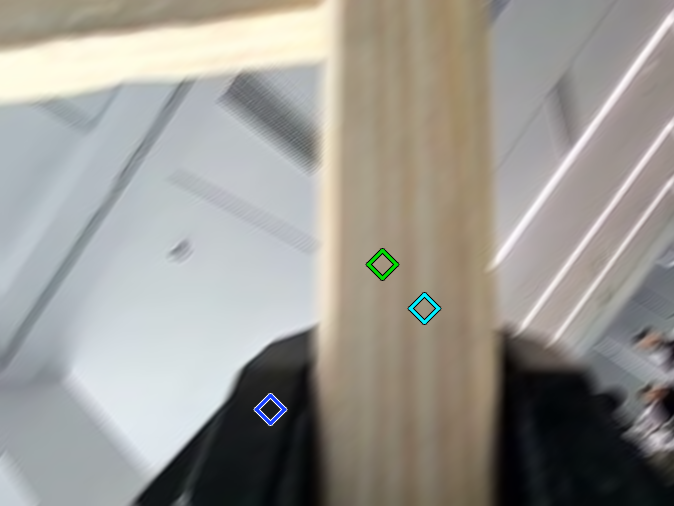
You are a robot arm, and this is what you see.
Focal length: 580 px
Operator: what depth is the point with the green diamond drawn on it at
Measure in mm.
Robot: The point with the green diamond drawn on it is at a depth of 72 millimeters.
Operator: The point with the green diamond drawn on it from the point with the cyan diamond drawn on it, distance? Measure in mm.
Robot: From the point with the green diamond drawn on it to the point with the cyan diamond drawn on it it is 8 millimeters.
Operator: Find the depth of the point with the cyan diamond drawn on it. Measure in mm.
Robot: The point with the cyan diamond drawn on it has a depth from the camera of 70 millimeters.
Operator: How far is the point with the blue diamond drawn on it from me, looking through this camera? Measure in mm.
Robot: The point with the blue diamond drawn on it appears at a camera distance of 65 millimeters.
